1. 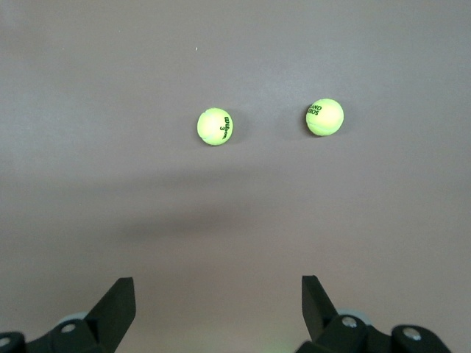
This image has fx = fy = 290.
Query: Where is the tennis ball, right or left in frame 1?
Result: right
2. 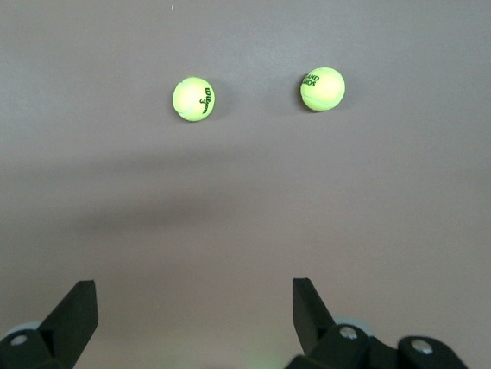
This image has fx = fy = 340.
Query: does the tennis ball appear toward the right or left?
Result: right
